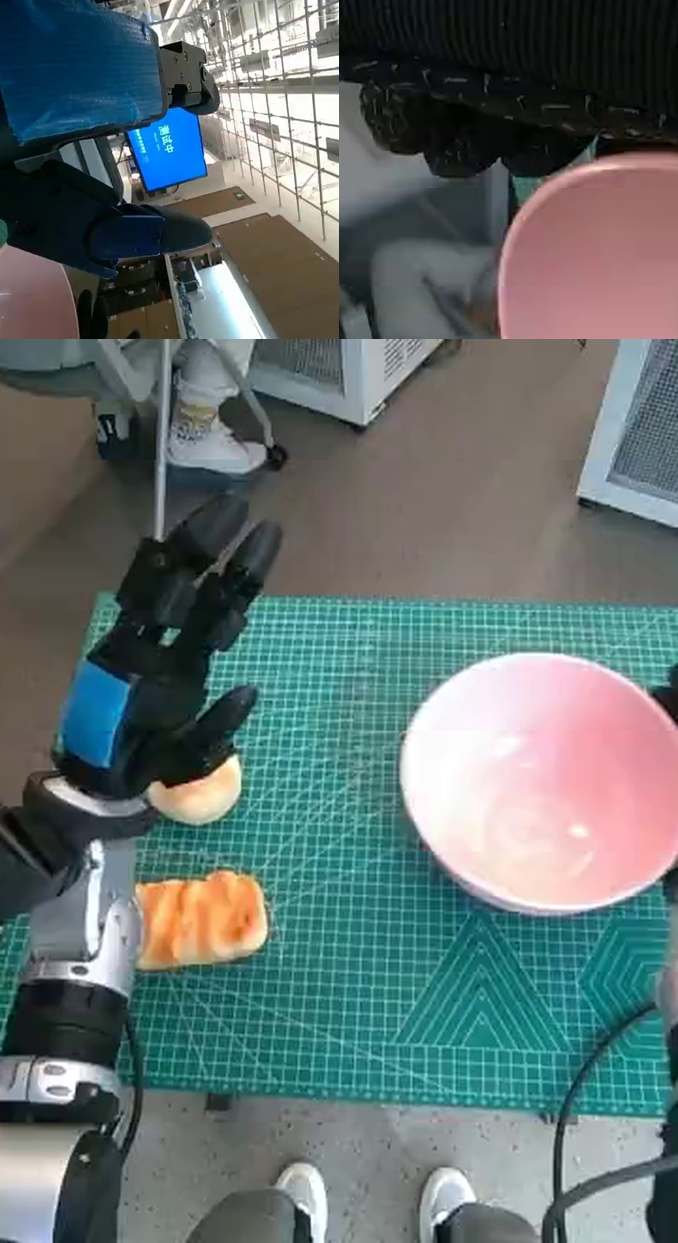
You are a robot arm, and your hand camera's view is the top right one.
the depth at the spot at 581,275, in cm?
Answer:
13.6 cm.
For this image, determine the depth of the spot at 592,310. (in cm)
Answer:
Around 14.5 cm.
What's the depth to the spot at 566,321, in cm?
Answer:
The camera is 14.6 cm from the spot at 566,321.
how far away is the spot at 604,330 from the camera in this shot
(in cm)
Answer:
It's 14.9 cm away.
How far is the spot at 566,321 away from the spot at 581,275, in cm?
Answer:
Estimated: 1.7 cm.
